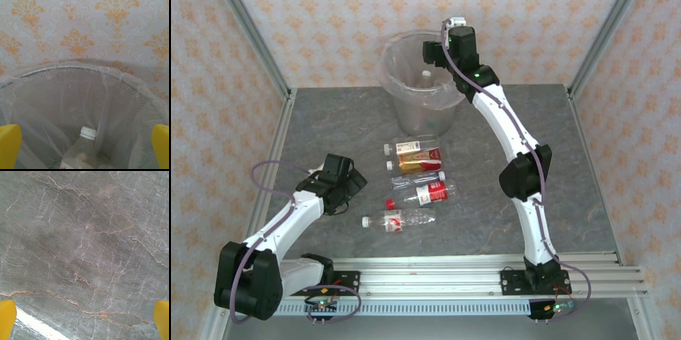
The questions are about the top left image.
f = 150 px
What forward advance puts the fingertips level with the bin located at (56, 70)?
A. 0.076m
B. 0.157m
B

The bin located at (56, 70), left of the hand or right of it?
A. right
B. left
B

